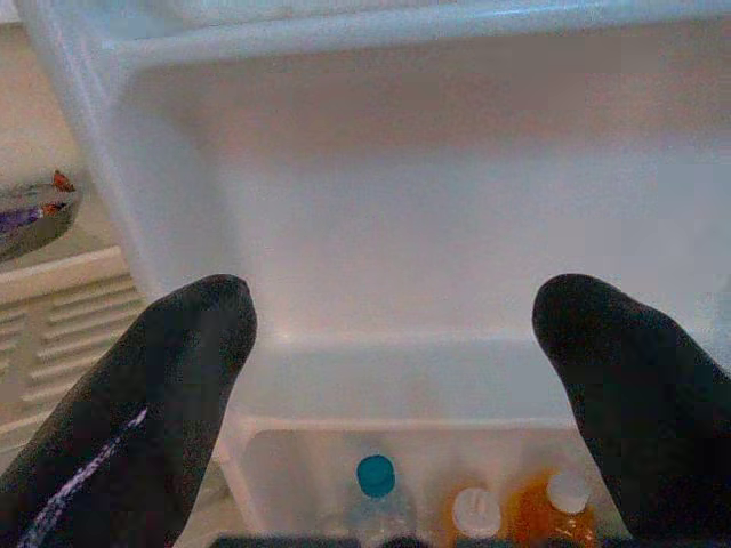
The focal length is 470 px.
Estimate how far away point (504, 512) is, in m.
0.387
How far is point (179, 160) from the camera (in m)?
0.198
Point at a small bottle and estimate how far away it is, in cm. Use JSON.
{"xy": [384, 516], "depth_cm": 37.1}
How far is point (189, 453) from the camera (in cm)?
7.2
